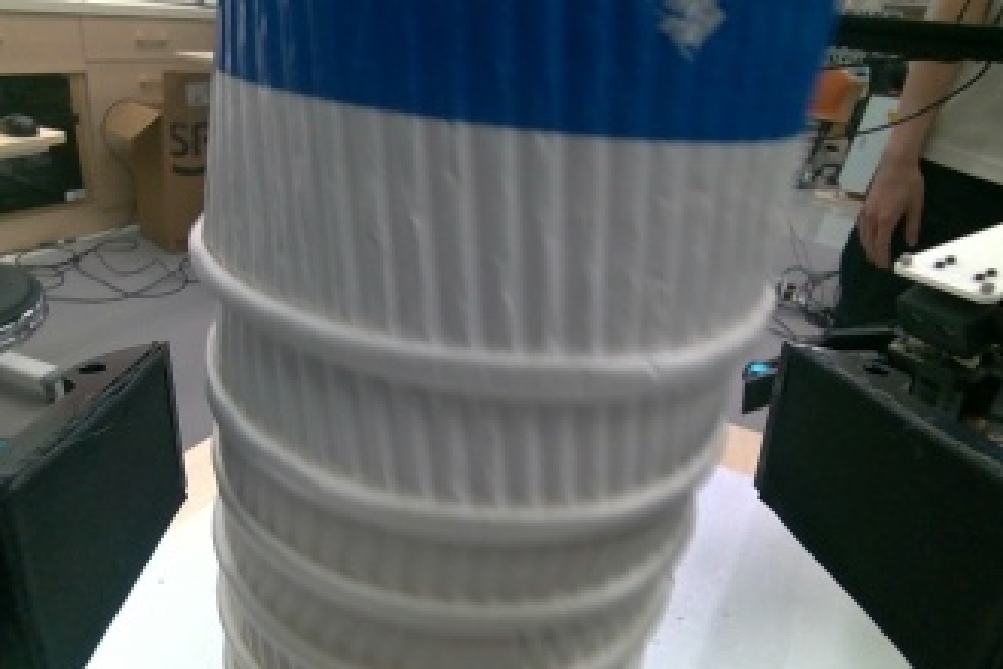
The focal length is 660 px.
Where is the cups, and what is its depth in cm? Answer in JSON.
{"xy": [466, 381], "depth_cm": 6.8}
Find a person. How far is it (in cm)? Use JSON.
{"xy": [928, 168], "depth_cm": 107.7}
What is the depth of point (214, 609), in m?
0.389
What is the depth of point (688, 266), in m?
0.068
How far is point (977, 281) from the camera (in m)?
0.338
